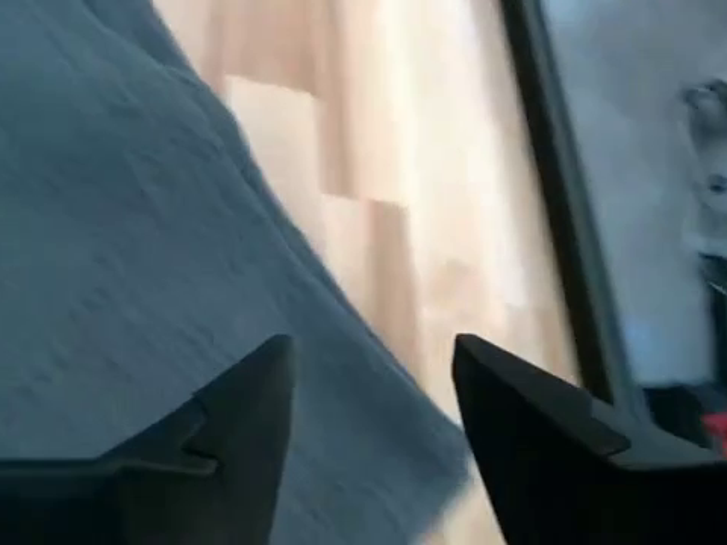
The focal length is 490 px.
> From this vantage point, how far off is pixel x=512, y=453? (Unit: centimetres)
8.1 centimeters.
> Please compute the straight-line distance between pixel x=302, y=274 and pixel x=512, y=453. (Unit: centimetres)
12.6 centimeters.
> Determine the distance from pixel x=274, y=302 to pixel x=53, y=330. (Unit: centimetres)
7.5 centimeters.
